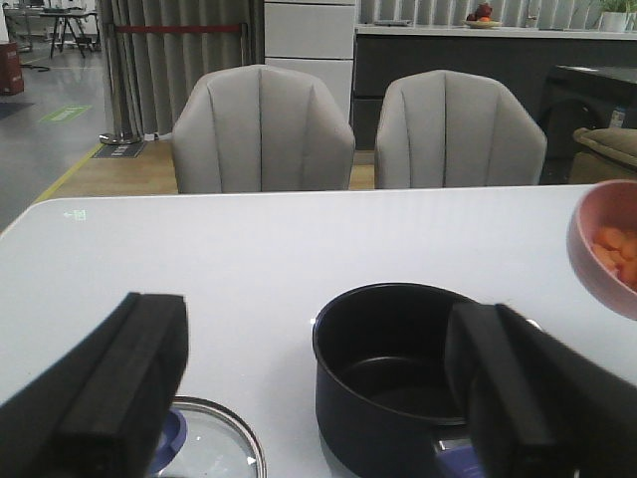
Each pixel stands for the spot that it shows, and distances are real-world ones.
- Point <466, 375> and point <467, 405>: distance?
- Looks like 0.6 cm.
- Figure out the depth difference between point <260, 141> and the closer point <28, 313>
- Estimated 79.6 cm.
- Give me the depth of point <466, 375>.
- 9.6 cm.
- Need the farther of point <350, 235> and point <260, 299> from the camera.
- Point <350, 235>, by depth.
